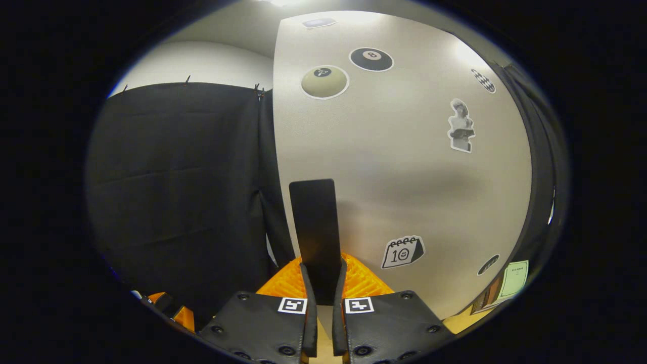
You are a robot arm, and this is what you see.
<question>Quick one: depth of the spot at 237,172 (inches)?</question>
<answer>18 inches</answer>
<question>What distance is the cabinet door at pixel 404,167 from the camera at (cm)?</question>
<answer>12 centimeters</answer>
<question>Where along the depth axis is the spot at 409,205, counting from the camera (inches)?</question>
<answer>5 inches</answer>
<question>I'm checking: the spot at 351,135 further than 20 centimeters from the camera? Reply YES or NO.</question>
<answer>NO</answer>
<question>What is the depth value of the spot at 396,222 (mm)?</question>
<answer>125 millimeters</answer>
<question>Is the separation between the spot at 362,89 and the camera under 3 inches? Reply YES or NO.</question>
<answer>NO</answer>
